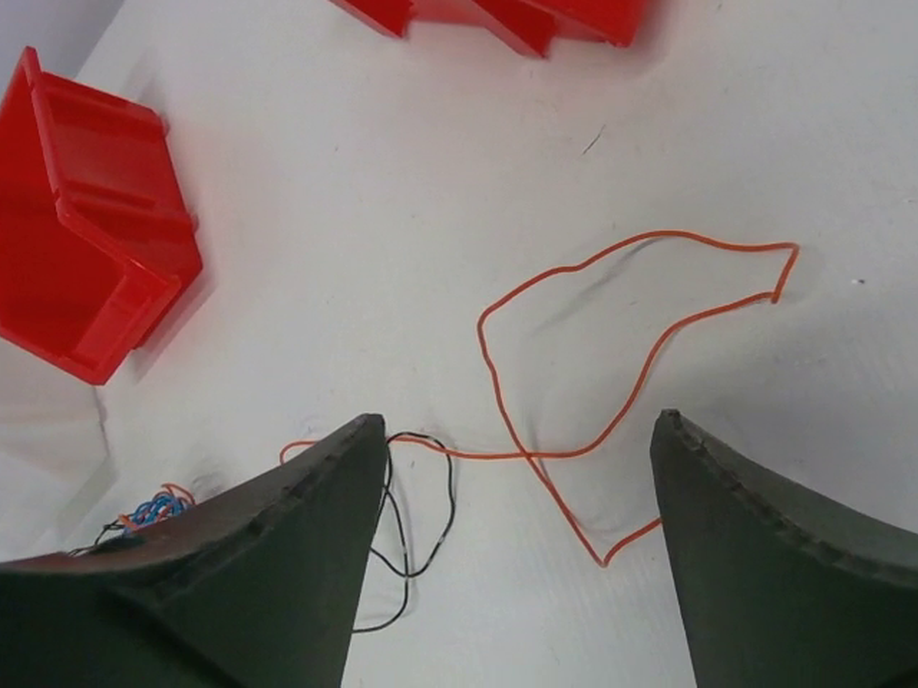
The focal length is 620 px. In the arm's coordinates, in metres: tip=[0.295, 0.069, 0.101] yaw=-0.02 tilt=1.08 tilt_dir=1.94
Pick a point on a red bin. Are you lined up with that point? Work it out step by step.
Red bin: pixel (86, 222)
Spot straight below the gripper: (664, 415)
Gap right in the image: about -0.304 m
Gap up in the image: about 0.104 m
Image right, in the arm's axes = (cos(yaw), sin(yaw)) = (cos(-0.02), sin(-0.02)) = (1.000, -0.020)
Image up, in the arm's axes = (-sin(yaw), cos(yaw)) = (0.020, 1.000)
Move = gap right * image right + gap up * image up = -0.304 * (1.000, -0.020) + 0.104 * (0.020, 1.000) = (-0.302, 0.110) m
Target = tip + move = (0.295, 0.069) + (-0.302, 0.110) = (-0.007, 0.179) m
Length of the move = sqrt((-0.302)^2 + 0.110^2) = 0.321 m
Lined up (within 0.02 m)? 0.321 >= 0.02, so no
